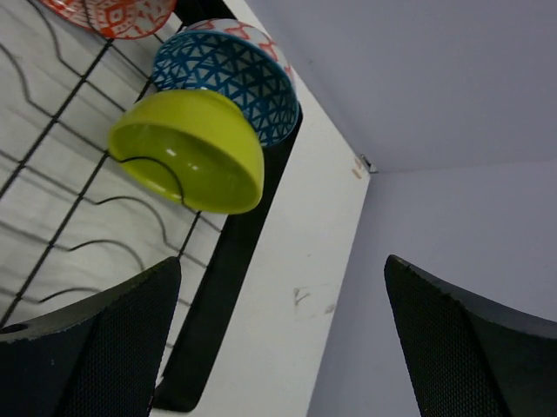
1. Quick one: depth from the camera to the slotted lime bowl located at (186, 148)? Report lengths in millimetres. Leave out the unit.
268
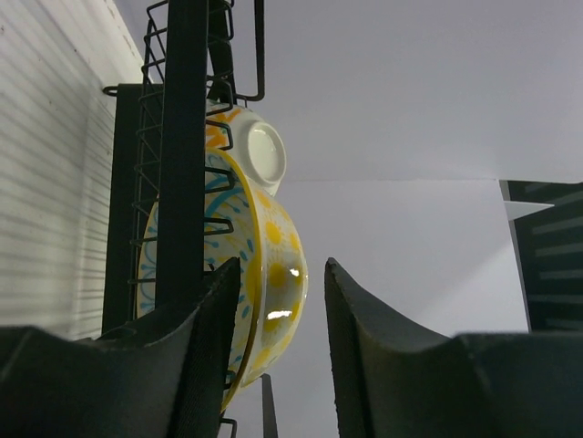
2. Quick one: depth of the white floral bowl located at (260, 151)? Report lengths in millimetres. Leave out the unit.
295
